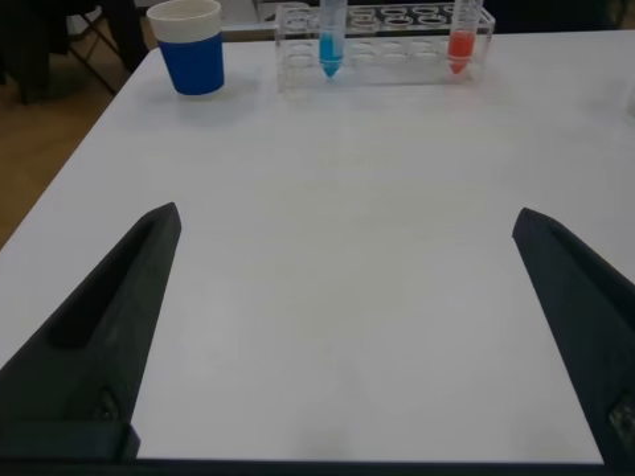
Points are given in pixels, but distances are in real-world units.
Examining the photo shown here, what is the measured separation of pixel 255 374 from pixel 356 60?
394 mm

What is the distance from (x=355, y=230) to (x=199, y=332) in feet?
0.449

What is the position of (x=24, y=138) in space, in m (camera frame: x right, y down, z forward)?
(-1.300, -0.443, 1.854)

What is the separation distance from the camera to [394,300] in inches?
11.01

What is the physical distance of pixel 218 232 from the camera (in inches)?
12.98

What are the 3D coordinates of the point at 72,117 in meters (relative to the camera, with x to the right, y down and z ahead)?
(-1.162, -0.574, 1.986)

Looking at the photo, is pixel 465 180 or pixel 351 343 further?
pixel 465 180

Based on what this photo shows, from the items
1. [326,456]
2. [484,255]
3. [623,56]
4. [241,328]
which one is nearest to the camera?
[326,456]

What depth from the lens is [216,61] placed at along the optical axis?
1.554 feet

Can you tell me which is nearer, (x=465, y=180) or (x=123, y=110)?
(x=465, y=180)

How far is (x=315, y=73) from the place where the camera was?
50.3cm

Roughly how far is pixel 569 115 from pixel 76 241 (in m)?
0.485

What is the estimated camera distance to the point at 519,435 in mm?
217

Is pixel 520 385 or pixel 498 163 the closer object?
pixel 520 385

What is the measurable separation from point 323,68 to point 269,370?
1.225ft

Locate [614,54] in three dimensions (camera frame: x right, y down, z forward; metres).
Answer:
(0.388, -0.239, 0.558)

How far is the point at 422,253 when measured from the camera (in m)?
0.310

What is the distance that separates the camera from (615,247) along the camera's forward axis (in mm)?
310

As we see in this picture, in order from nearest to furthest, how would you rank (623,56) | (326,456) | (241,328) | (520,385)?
(326,456), (520,385), (241,328), (623,56)

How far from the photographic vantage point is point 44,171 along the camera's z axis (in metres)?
1.668

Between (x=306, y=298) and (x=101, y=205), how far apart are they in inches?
7.92

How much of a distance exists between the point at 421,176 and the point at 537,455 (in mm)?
232

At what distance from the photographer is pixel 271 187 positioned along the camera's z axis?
0.369m
